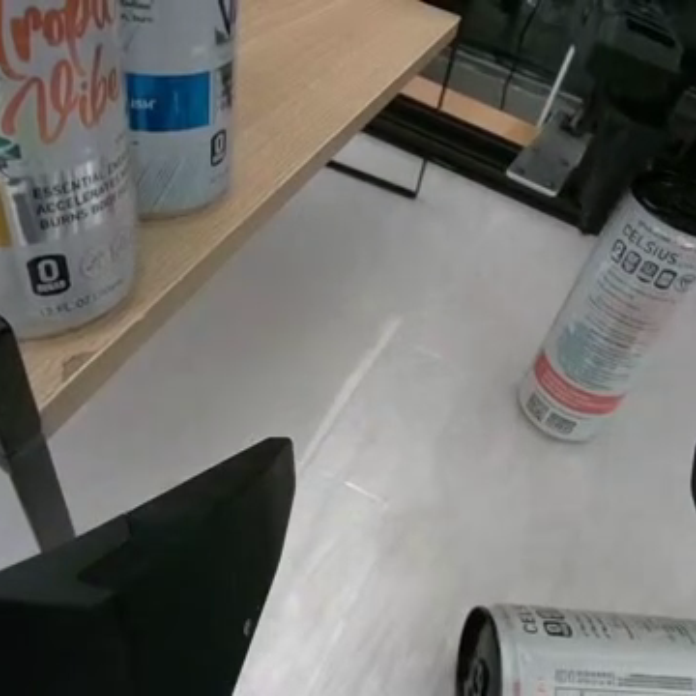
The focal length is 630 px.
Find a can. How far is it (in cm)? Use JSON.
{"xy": [666, 238], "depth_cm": 27.1}
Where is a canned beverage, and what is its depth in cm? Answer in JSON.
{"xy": [536, 650], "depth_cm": 22.7}
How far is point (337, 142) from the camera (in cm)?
26.7
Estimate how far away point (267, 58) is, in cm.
30.0
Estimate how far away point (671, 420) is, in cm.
42.0
